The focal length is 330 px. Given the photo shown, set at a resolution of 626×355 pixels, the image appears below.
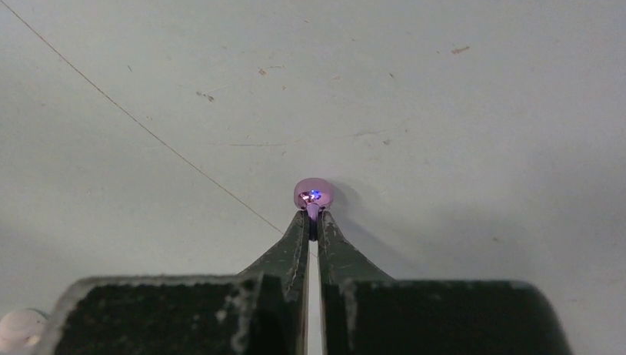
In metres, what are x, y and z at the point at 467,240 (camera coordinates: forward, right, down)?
(0.183, 0.086, 0.035)

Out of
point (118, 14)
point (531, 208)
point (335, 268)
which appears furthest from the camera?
point (531, 208)

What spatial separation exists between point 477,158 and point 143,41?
0.516ft

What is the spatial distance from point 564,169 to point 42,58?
24.3 centimetres

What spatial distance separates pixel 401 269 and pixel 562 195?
0.094 metres

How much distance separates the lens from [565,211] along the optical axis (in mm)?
179

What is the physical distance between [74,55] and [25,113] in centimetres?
3.5

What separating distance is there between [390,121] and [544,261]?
0.440ft

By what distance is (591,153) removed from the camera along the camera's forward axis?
0.539 feet

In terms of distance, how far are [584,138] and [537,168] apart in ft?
0.082

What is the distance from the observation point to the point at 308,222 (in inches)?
5.05

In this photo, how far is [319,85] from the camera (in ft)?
0.465

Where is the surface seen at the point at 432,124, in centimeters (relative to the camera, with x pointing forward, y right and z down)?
(15.2, 5.5, -2.5)

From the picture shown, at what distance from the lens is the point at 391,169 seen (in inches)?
6.33

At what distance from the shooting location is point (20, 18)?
0.124 meters

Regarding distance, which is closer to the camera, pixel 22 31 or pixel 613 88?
pixel 22 31

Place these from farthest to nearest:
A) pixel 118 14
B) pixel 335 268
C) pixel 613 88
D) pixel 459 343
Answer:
1. pixel 613 88
2. pixel 118 14
3. pixel 335 268
4. pixel 459 343

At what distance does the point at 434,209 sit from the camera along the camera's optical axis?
17.3 centimetres

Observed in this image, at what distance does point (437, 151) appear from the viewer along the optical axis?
0.158 metres

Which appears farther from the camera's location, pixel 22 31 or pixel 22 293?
pixel 22 293

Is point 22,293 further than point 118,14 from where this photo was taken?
Yes

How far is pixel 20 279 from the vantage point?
17.4 centimetres

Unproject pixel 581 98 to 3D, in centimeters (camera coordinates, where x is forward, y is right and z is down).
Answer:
(15.1, 12.4, -3.7)
